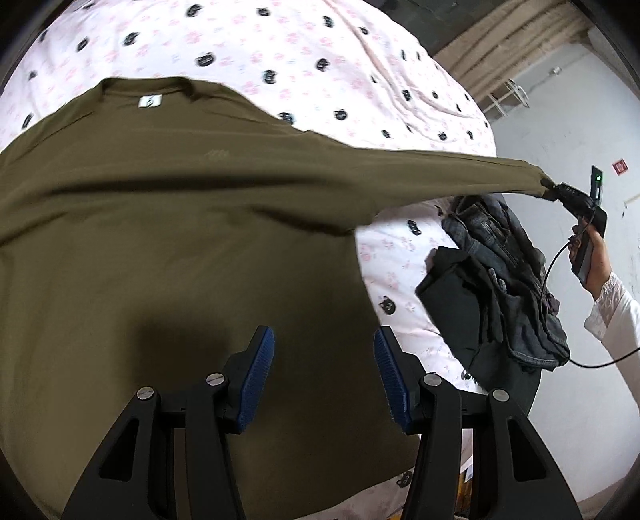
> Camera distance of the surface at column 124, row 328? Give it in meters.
0.175 m
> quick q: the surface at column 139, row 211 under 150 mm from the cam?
no
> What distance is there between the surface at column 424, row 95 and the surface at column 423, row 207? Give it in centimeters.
37.2 cm
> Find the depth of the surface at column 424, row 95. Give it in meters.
0.512 m
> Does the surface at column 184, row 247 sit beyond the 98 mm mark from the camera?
yes
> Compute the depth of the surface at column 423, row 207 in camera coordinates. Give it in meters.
0.448 m
